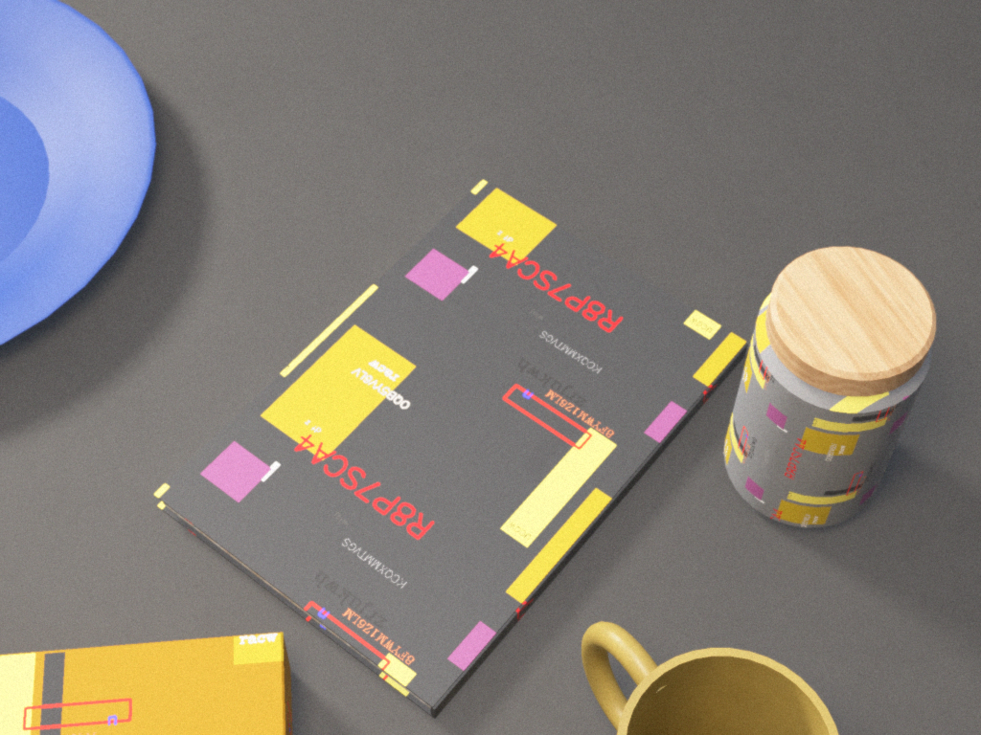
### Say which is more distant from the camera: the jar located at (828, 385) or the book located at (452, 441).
The book

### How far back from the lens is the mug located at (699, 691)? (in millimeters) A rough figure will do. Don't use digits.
Five hundred eighty-one millimetres

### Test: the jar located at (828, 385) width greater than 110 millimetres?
Nope

